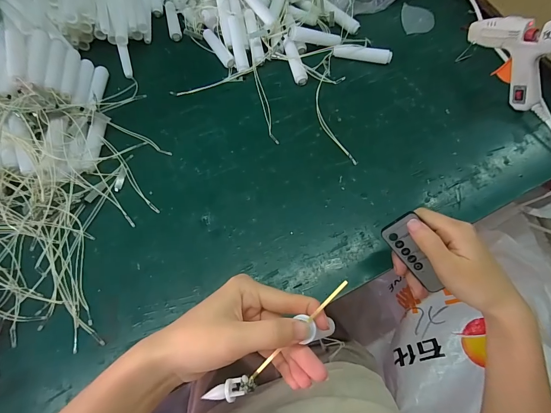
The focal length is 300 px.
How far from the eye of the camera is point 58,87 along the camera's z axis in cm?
40.7

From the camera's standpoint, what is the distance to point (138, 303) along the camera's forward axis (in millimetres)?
332

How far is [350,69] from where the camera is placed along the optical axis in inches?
19.17

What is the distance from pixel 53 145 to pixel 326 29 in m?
0.453

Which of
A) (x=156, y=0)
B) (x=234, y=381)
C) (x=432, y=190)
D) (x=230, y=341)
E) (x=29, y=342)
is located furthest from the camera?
(x=156, y=0)

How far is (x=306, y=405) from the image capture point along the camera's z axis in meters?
0.452

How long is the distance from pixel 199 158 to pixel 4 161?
0.754 ft

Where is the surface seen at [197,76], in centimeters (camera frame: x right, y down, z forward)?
(-12.3, -20.4, 47.8)

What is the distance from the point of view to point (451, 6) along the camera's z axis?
55.7 cm

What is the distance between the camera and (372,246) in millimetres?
355

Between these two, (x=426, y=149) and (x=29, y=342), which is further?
(x=426, y=149)

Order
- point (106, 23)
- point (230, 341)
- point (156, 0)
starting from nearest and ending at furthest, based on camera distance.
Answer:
1. point (230, 341)
2. point (106, 23)
3. point (156, 0)

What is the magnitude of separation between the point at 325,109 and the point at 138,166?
276mm

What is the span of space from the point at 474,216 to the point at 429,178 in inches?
2.80

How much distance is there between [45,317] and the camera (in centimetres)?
32.5

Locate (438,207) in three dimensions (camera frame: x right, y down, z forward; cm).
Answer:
(20.4, 0.1, 38.0)

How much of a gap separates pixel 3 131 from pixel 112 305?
0.251 m

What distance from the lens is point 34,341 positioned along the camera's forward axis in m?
0.320

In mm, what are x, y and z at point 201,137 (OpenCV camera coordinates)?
(-105, -98, 430)

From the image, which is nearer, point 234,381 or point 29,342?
point 234,381

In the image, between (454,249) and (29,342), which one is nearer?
(454,249)

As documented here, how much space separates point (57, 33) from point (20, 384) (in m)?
0.466

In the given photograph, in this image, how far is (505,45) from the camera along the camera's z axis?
0.419 meters
